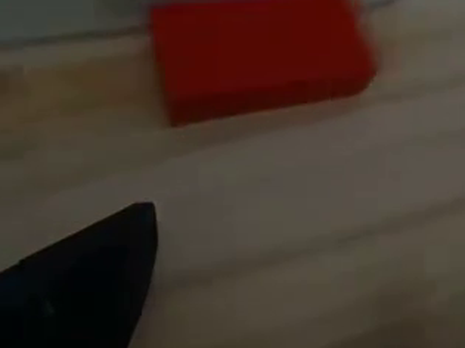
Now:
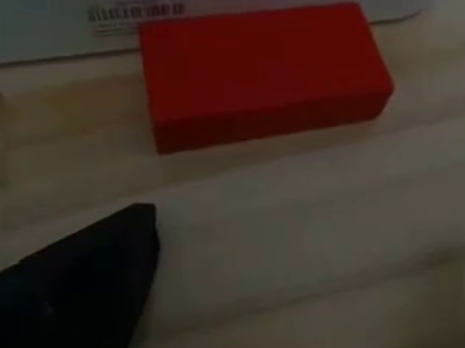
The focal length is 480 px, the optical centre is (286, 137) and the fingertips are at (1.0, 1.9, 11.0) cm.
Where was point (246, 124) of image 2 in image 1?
[247, 99]
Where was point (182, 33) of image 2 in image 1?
[190, 15]
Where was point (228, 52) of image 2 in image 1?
[230, 31]
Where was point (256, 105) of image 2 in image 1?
[258, 82]
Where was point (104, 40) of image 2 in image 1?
[116, 18]
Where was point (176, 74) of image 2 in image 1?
[186, 52]
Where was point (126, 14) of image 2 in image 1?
out of view
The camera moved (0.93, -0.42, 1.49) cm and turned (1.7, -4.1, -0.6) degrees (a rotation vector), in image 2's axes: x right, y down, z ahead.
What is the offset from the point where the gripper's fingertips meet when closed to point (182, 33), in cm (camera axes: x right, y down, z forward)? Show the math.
In image 1: (190, 15)
Lens distortion: small
Without the rotation = (190, 15) rotated by (-1.7, 4.1, 0.6) degrees = (227, 31)
Shift in x = 227 - 182 = 45 px
Pixels from centre = 227 - 286 = -59 px
Depth = (focal length × move right - pixels from centre × move ahead) / shift = (480 × 0.93 - (-59) × 1.49) / 45 = (446.4 - (-87.91)) / 45 = 534.31 / 45 = 11.9 cm
Right of the camera = (x - centre x) × depth / focal length = (182 - 286) × 11.9 / 480 = -2.6 cm
Down from the camera = (y - centre y) × depth / focal length = (33 - 137) × 11.9 / 480 = -2.6 cm
Offset = (right, down, depth) - fingertips = (-2.6, -2.6, 11.9) - (1.0, 1.9, 11.0) = (-3.6, -4.5, 0.9) cm
Between the fingers? no
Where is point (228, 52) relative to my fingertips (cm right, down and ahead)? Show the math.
In image 1: (230, 31)
Lens distortion: small
Without the rotation = (230, 31) rotated by (-1.7, 4.1, 0.6) degrees = (266, 46)
Shift in x = 266 - 228 = 38 px
Pixels from centre = 266 - 286 = -20 px
Depth = (focal length × move right - pixels from centre × move ahead) / shift = (480 × 0.93 - (-20) × 1.49) / 38 = (446.4 - (-29.8)) / 38 = 476.2 / 38 = 12.5 cm
Right of the camera = (x - centre x) × depth / focal length = (228 - 286) × 12.5 / 480 = -1.5 cm
Down from the camera = (y - centre y) × depth / focal length = (52 - 137) × 12.5 / 480 = -2.2 cm
Offset = (right, down, depth) - fingertips = (-1.5, -2.2, 12.5) - (1.0, 1.9, 11.0) = (-2.5, -4.1, 1.5) cm
Between the fingers? no
